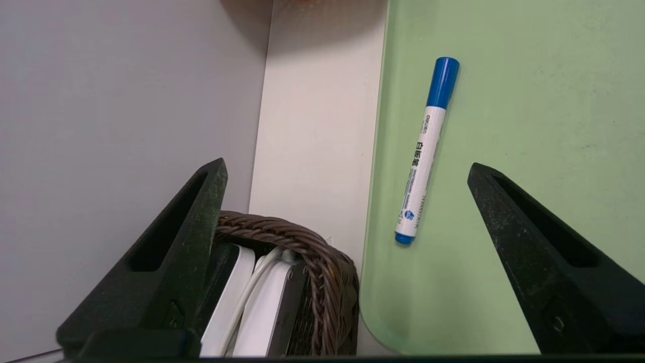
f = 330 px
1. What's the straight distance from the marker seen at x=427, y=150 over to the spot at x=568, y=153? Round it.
9cm
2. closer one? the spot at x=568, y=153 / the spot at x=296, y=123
the spot at x=568, y=153
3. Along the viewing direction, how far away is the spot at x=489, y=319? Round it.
22cm
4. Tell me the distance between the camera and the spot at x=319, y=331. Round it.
19cm
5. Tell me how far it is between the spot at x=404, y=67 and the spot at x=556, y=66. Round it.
11cm
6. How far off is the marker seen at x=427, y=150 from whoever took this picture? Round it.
24cm
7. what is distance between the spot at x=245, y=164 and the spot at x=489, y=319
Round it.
28cm
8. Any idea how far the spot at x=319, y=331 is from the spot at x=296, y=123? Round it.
22cm
